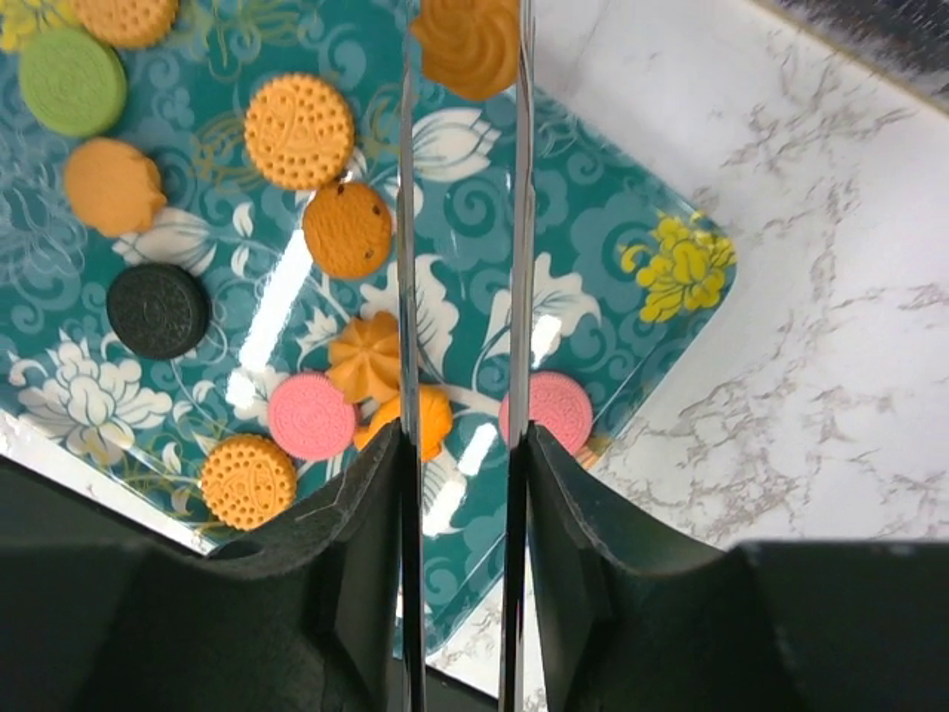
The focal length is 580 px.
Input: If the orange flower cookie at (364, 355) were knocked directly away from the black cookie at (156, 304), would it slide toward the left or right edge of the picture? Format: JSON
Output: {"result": "right"}
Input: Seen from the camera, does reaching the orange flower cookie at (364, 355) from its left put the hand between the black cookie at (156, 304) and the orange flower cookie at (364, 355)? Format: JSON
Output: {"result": "yes"}
